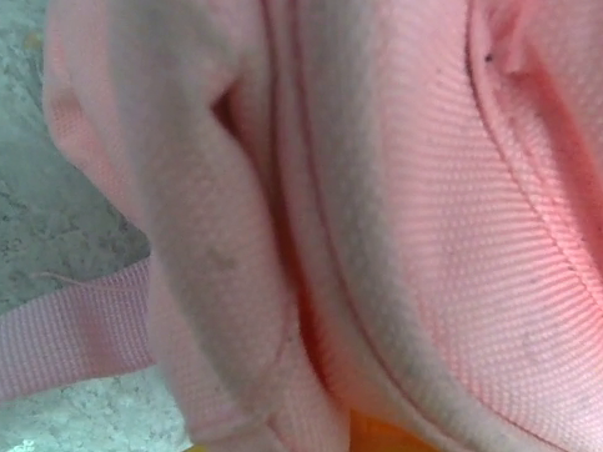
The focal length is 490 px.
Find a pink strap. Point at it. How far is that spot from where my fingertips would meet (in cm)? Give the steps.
Where the fingertips would meet: pixel (331, 429), depth ≈ 9.3 cm
Pink strap: pixel (33, 350), depth ≈ 11.1 cm
Forward = object depth − fingertip depth = 11.1 − 9.3 = 1.8 cm
Right of the fingertips ≈ -6.8 cm
Down from the fingertips ≈ -1.1 cm
Total distance = √(forward² + right² + down²) = √(1.8² + (-6.8)² + (-1.1)²) = 7.1 cm
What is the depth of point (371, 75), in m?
0.049
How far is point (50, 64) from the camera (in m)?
0.097
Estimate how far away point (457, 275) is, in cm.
5.8
